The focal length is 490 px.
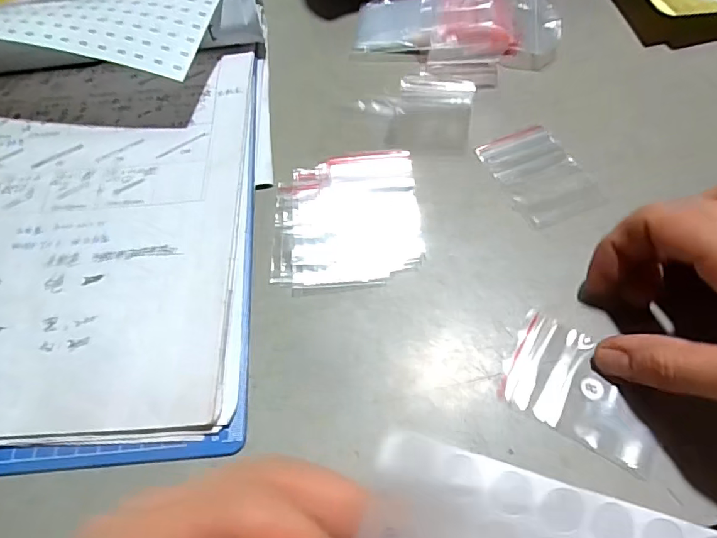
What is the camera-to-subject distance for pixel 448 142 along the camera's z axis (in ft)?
1.020

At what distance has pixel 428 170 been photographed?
297 millimetres

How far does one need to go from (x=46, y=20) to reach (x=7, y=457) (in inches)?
10.25

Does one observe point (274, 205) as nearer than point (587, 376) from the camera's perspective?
No

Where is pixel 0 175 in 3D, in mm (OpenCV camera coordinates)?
(-227, -59, 310)

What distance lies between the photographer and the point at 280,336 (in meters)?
0.249

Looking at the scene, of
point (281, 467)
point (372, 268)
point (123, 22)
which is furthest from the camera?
point (123, 22)

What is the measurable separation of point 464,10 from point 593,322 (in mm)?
237

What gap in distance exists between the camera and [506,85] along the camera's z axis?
1.095ft

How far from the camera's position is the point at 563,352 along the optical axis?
236 mm

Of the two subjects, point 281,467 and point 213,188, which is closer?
point 281,467

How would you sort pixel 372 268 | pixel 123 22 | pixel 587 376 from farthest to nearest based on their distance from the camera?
1. pixel 123 22
2. pixel 372 268
3. pixel 587 376

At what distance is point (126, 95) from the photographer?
337 millimetres

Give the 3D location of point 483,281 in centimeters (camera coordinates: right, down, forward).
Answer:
(6.6, 0.7, 26.0)

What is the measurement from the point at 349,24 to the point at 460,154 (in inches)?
6.18

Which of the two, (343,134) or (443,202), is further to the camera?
(343,134)

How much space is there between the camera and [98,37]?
302mm

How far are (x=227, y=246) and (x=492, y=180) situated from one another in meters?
0.159

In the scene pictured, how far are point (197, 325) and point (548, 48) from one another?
11.90 inches

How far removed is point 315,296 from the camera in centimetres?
26.1

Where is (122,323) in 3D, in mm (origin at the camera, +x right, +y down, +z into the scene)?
(-121, 28, 250)

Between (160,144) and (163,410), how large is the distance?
0.175 metres

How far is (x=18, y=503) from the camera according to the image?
0.701ft
